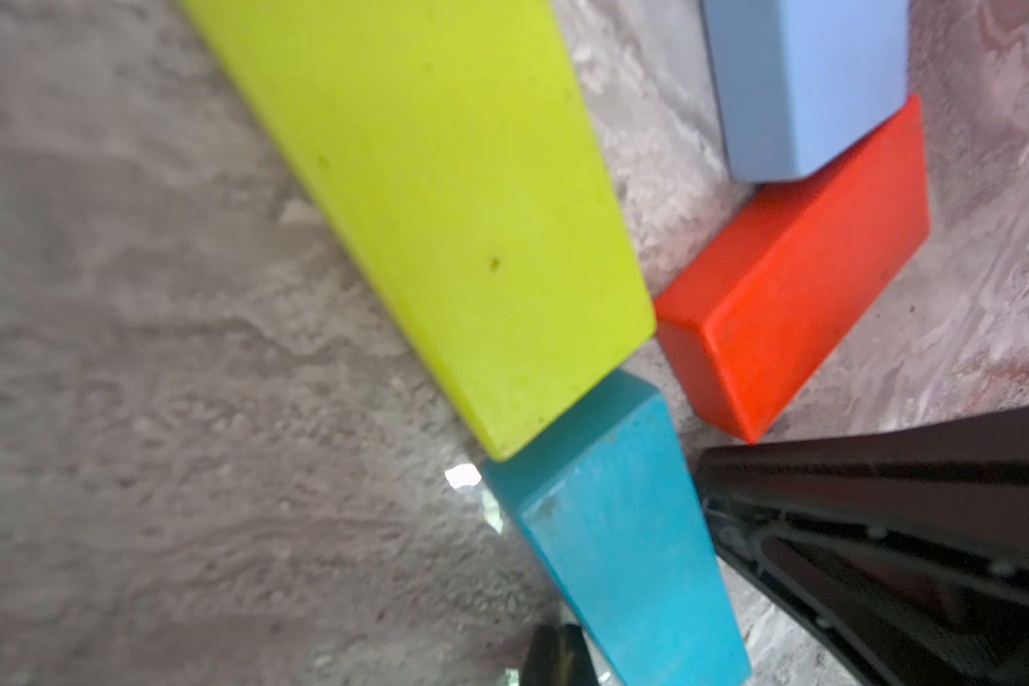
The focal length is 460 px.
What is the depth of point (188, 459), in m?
0.055
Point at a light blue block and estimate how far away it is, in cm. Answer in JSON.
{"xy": [597, 491], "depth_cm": 7.0}
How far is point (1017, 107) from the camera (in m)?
0.128
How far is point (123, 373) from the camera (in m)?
0.050
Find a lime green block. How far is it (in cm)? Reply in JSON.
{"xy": [412, 93], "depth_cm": 4.4}
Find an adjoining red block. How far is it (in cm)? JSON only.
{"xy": [778, 288], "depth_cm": 7.7}
